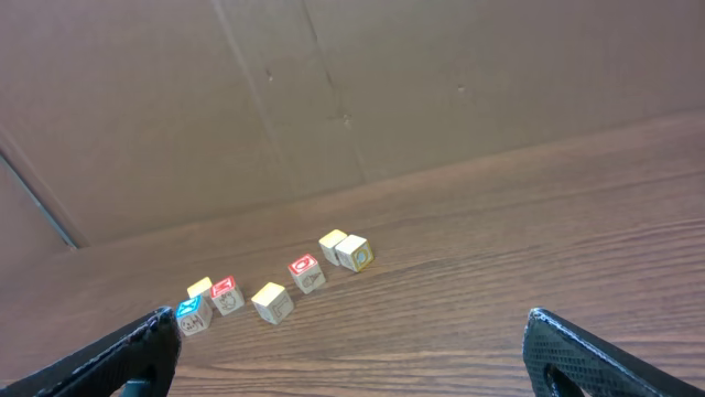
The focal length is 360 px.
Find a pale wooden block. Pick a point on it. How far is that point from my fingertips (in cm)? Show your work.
Where the fingertips would meet: at (348, 328), depth: about 9.5 cm
Pale wooden block: at (272, 302), depth: about 38.8 cm
Ahead = object depth - fingertip depth = 38.8 - 9.5 = 29.3 cm
Right of the fingertips: about -8.3 cm
Down from the fingertips: about 8.0 cm
Straight-line distance = sqrt(ahead^2 + right^2 + down^2) = sqrt(29.3^2 + (-8.3)^2 + 8.0^2) = 31.5 cm
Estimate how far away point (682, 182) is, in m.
0.377
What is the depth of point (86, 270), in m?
0.747
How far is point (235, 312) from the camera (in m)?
0.443
